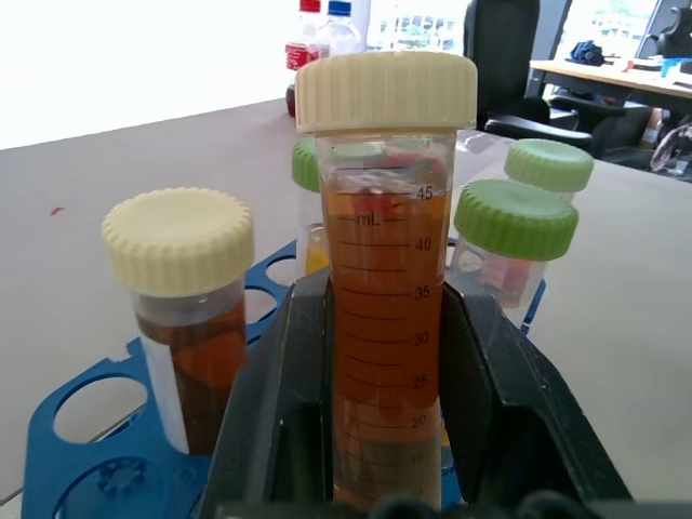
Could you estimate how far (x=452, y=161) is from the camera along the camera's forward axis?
0.258 ft

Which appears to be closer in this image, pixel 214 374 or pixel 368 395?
pixel 368 395

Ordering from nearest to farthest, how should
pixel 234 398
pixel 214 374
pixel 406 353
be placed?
pixel 234 398, pixel 406 353, pixel 214 374

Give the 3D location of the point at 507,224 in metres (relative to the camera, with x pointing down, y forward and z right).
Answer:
(-0.011, 0.125, 0.047)

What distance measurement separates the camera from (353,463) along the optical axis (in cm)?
9.6

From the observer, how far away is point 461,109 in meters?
0.072

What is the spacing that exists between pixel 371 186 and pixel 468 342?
3.1 cm

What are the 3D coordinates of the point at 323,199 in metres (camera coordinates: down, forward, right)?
(-0.012, 0.082, -0.004)

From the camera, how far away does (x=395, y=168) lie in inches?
2.87

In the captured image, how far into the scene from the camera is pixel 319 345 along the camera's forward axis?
6.8 centimetres

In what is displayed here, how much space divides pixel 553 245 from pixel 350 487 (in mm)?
87

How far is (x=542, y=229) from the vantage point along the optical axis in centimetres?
12.2

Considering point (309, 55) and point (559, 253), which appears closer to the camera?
point (559, 253)

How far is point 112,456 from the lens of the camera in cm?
12.4

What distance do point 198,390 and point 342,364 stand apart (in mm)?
51

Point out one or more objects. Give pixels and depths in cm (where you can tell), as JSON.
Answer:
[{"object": "rack", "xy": [76, 434]}, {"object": "amber tube", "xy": [384, 325], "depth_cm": 8.1}]

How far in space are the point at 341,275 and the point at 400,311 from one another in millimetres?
13

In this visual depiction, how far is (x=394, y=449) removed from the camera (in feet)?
0.300
